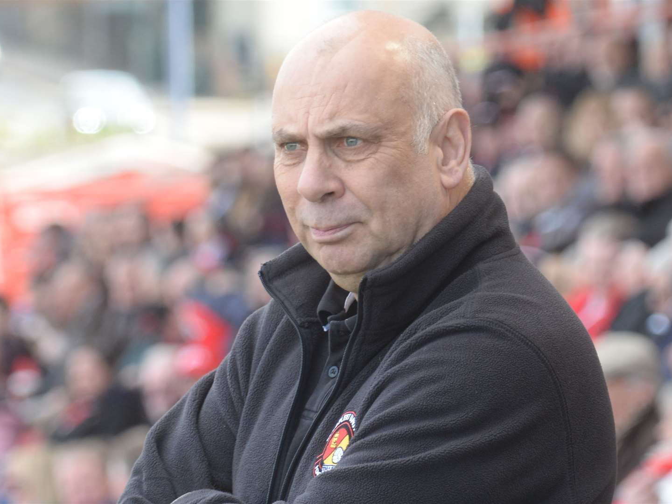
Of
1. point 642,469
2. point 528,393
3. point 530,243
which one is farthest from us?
point 530,243

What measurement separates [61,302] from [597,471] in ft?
44.5

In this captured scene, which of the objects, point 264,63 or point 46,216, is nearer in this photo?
point 46,216

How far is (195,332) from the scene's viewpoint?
12.3m

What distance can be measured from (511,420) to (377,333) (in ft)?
1.61

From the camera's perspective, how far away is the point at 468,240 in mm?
3127

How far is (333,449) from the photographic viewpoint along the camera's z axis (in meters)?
3.04

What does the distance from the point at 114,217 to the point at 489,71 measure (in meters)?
3.67

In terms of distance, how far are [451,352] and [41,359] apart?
12432mm

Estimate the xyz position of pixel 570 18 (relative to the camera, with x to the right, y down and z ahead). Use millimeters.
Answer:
(2049, -2041, 17343)

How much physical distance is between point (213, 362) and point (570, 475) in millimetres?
8653

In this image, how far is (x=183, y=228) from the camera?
16798 mm

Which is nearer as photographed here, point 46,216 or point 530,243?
point 530,243

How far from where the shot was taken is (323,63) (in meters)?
3.22

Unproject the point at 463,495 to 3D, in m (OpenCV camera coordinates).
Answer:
(0.17, 0.33, 2.66)

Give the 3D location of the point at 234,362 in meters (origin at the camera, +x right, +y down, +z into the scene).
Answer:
(-0.19, 0.21, 3.73)

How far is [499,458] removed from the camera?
269 cm

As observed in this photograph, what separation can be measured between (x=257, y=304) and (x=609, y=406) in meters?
8.68

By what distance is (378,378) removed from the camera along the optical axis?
116 inches

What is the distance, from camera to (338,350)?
3334 mm

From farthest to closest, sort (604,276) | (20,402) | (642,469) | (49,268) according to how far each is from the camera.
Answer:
1. (49,268)
2. (20,402)
3. (604,276)
4. (642,469)

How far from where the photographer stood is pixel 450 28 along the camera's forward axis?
112ft

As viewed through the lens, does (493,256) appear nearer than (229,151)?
Yes
